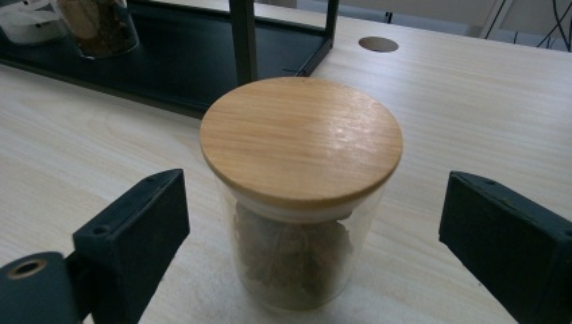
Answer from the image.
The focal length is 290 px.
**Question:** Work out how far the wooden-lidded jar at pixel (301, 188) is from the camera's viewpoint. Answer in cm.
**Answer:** Approximately 8.1 centimeters.

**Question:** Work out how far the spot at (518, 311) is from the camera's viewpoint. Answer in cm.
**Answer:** Approximately 6.9 centimeters.

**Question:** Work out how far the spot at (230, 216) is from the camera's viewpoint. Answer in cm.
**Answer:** Approximately 10.9 centimeters.

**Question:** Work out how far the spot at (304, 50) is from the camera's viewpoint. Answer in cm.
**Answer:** Approximately 31.3 centimeters.

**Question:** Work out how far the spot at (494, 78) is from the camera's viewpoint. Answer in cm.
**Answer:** Approximately 30.6 centimeters.

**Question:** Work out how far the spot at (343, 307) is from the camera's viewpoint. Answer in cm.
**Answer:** Approximately 14.0 centimeters.

